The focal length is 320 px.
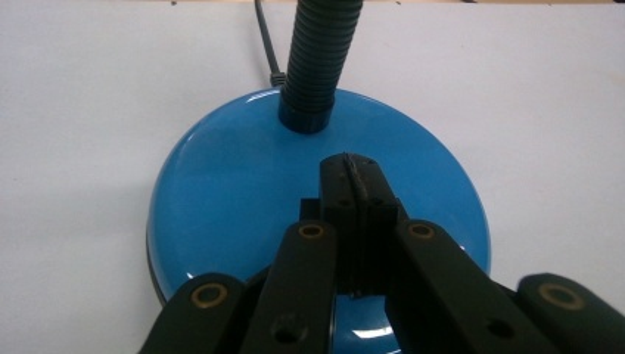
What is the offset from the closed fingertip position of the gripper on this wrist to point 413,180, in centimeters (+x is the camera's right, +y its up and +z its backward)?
(3.2, 0.1, -2.2)

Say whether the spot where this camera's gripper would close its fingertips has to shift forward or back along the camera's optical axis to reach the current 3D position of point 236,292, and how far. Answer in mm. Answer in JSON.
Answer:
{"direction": "back", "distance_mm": 54}

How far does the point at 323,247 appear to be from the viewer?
0.067 metres

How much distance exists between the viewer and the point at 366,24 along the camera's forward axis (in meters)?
0.264

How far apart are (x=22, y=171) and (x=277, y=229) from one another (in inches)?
4.75

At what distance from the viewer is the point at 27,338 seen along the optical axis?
0.103m

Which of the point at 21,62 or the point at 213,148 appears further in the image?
the point at 21,62

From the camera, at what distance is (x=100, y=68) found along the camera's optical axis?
19.0 cm

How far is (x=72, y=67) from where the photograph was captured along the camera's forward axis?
188mm

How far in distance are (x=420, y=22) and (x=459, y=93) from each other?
0.098m

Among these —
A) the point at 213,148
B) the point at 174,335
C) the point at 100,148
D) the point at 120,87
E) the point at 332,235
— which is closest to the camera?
the point at 174,335

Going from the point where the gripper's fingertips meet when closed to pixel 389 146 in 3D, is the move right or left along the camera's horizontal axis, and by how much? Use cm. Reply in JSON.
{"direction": "right", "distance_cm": 2.5}

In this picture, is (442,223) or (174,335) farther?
(442,223)

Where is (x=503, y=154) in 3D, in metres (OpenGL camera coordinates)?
(0.115, 0.014, -0.191)

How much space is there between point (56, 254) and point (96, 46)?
146 millimetres

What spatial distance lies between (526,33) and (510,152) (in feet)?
0.591

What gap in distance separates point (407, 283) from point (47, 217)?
0.142 m

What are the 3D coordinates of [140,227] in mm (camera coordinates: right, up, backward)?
(-71, -21, -132)

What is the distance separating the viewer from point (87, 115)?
166mm

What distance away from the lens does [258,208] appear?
11.7cm

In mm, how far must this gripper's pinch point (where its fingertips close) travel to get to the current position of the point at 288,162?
29

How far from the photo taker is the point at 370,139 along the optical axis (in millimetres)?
146

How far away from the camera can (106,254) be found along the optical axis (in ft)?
0.404

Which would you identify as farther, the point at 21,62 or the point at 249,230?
the point at 21,62

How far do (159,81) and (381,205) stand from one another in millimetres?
169

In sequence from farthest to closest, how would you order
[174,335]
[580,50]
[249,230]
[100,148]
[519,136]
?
[580,50] > [519,136] > [100,148] > [249,230] > [174,335]

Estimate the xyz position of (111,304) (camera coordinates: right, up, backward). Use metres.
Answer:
(-0.071, -0.045, -0.113)
